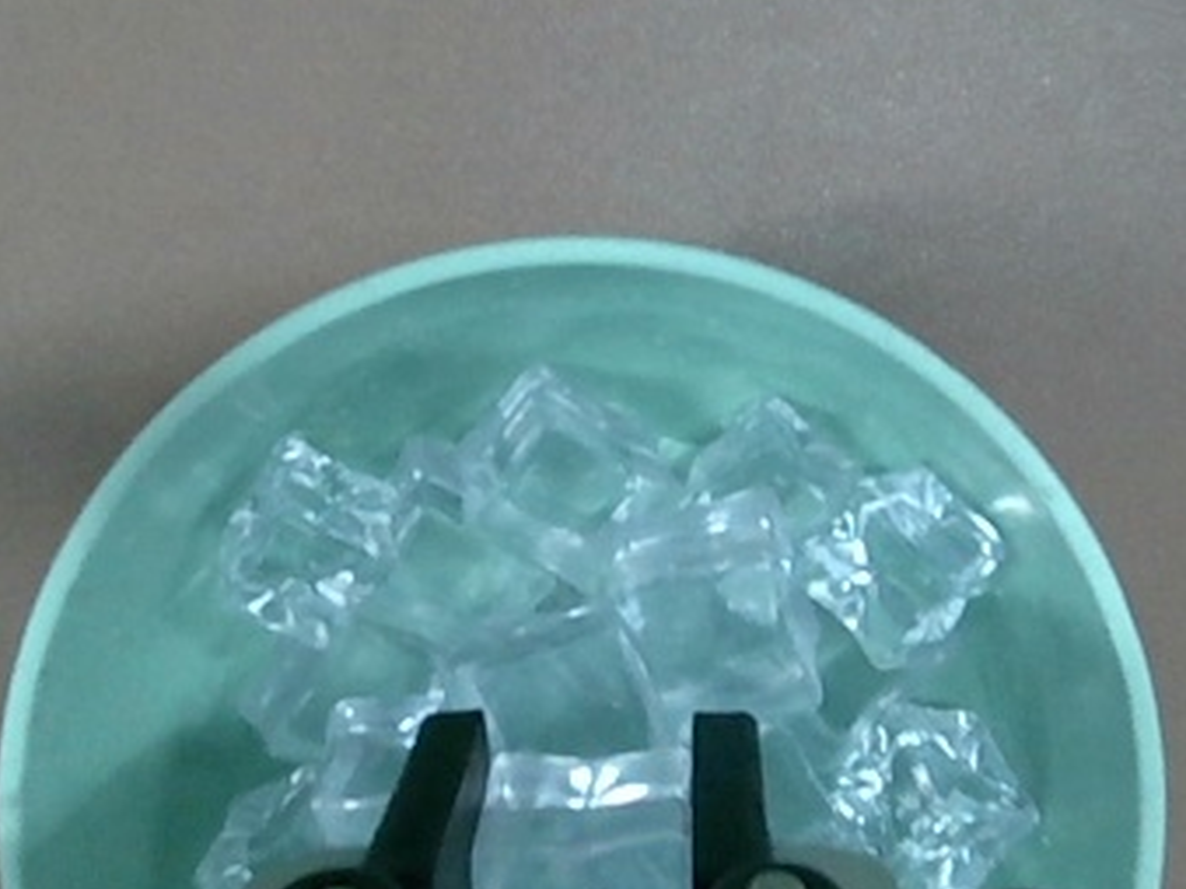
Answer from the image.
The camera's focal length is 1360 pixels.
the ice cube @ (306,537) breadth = 2.0 cm
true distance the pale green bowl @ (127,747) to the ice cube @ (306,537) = 3.3 cm
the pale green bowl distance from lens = 16.8 cm
